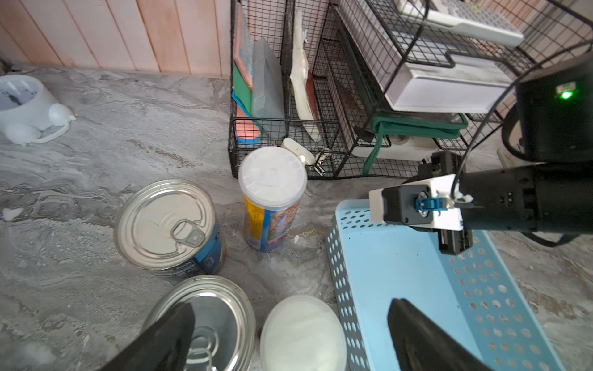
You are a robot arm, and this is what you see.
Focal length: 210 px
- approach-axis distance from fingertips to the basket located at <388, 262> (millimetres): 178
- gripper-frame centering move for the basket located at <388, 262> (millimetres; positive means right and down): +151, +151
